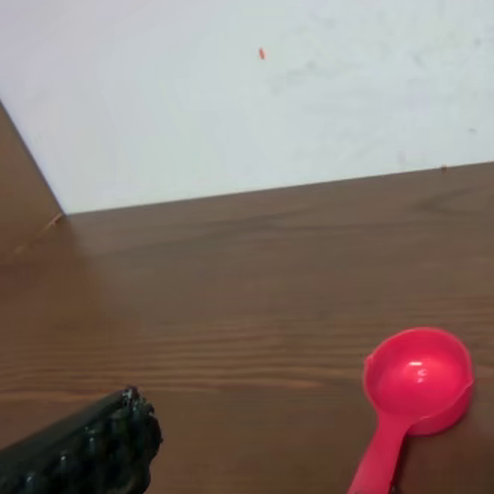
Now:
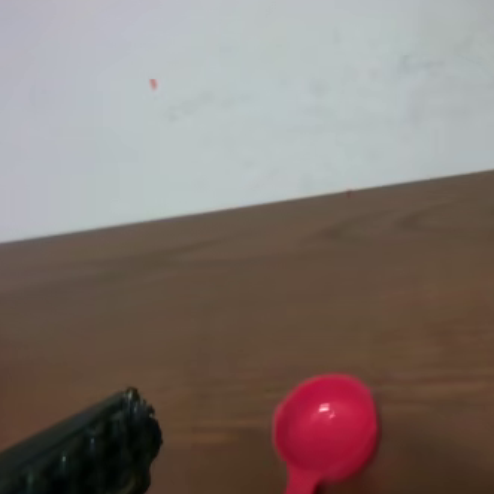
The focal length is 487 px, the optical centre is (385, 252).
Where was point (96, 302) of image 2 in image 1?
[199, 259]
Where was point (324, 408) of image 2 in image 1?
[418, 358]
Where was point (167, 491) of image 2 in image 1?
[258, 428]
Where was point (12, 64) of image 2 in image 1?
[141, 40]
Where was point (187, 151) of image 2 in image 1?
[288, 124]
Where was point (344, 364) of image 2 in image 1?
[436, 326]
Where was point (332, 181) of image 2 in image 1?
[426, 158]
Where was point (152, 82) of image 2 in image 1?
[261, 53]
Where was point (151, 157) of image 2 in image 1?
[255, 129]
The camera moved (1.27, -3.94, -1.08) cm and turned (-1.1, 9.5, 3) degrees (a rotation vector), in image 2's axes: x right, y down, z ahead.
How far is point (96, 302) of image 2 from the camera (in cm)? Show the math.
Match in image 1: (199, 259)
Lens distortion: small
Without the rotation = (199, 259) rotated by (1.1, -9.5, -3) degrees = (100, 263)
Shift in y = 263 - 302 = -39 px
Pixels from centre = 263 - 252 = 11 px
Depth = (focal length * move down - pixels from centre * move ahead) / shift = (487 * (-3.94) - 11 * (-1.08)) / (-39) = (-1918.78 - (-11.88)) / (-39) = -1906.9 / (-39) = 48.9 cm
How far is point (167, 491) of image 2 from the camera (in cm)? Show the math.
Match in image 1: (258, 428)
Lens distortion: small
Without the rotation = (258, 428) rotated by (1.1, -9.5, -3) degrees = (178, 436)
Shift in y = 436 - 491 = -55 px
Pixels from centre = 436 - 252 = 184 px
Depth = (focal length * move down - pixels from centre * move ahead) / shift = (487 * (-3.94) - 184 * (-1.08)) / (-55) = (-1918.78 - (-198.72)) / (-55) = -1720.06 / (-55) = 31.3 cm
